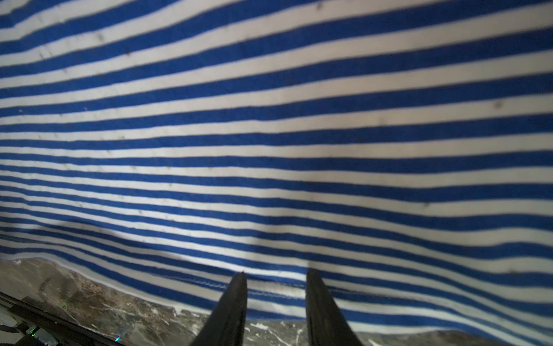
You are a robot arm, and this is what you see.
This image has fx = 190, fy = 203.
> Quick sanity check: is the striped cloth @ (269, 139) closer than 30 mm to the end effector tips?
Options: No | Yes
No
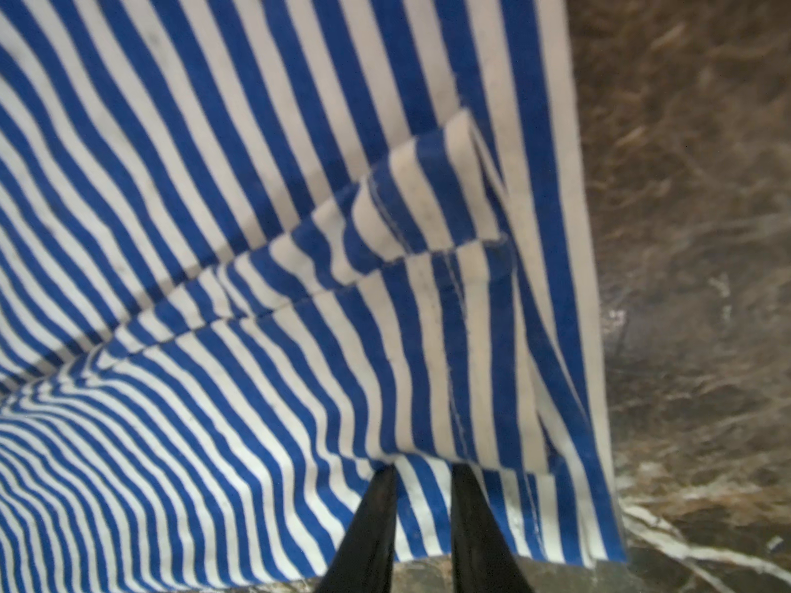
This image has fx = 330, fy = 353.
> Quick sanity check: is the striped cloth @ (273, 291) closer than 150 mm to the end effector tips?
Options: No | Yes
Yes
